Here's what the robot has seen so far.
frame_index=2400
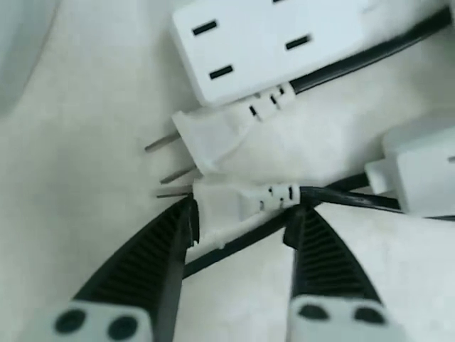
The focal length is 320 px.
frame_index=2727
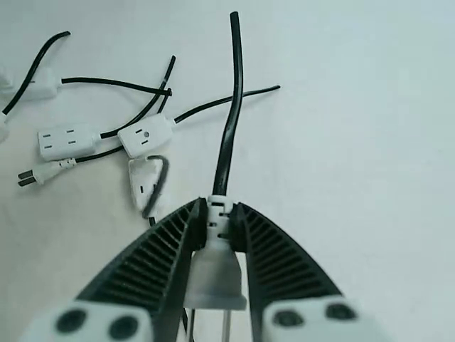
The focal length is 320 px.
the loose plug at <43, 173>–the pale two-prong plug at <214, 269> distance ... 268 mm
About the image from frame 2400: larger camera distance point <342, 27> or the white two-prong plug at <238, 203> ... the white two-prong plug at <238, 203>
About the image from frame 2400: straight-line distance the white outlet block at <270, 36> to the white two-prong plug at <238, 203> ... 61 mm
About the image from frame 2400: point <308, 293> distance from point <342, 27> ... 75 mm
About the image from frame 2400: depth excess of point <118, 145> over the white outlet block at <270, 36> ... 35 mm
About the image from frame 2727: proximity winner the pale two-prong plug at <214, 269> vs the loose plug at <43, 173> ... the pale two-prong plug
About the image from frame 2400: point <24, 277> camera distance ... 167 mm
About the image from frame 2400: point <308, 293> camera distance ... 84 mm
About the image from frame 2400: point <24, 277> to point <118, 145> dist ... 97 mm
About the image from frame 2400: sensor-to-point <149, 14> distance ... 111 mm
